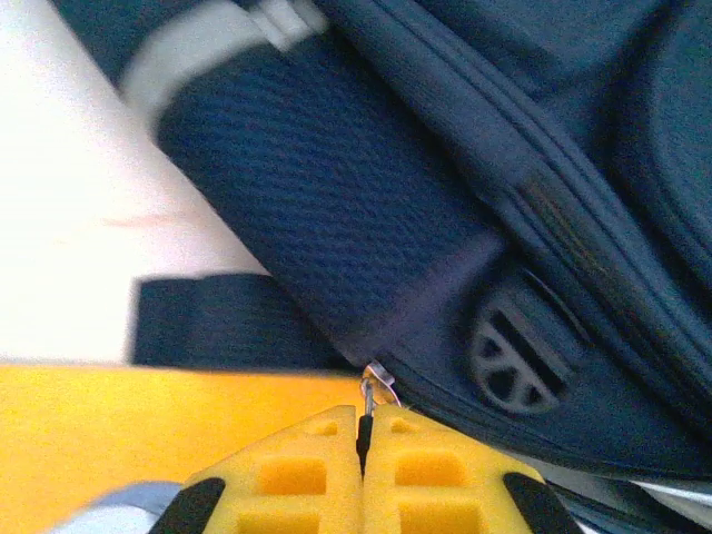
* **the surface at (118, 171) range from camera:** 13.4 cm
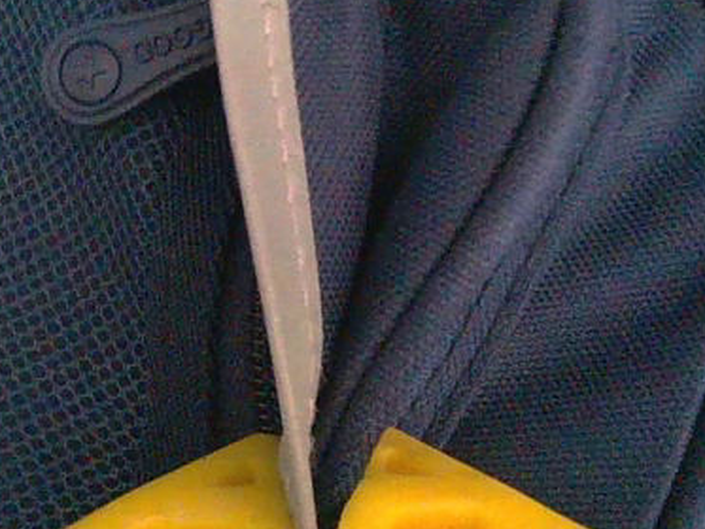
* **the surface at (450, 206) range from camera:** 8.9 cm
